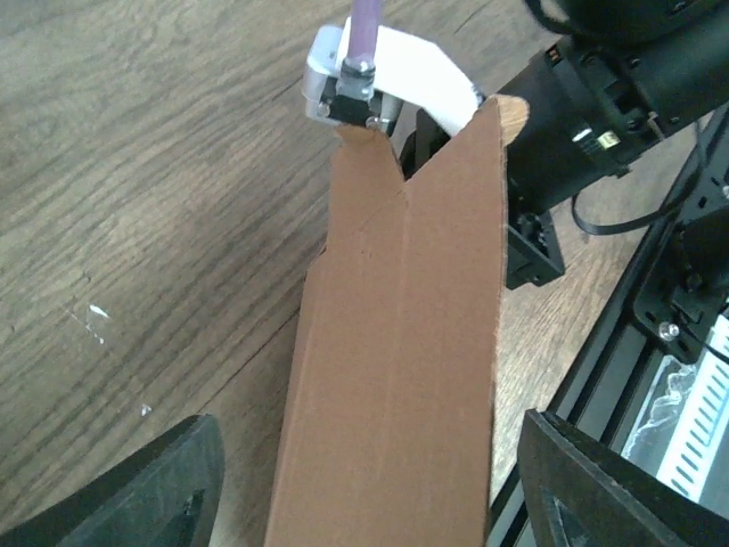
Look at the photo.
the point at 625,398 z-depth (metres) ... 0.337
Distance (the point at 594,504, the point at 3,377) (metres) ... 0.284
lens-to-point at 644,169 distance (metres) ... 0.423
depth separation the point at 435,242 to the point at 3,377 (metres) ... 0.101
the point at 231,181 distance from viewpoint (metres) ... 0.304
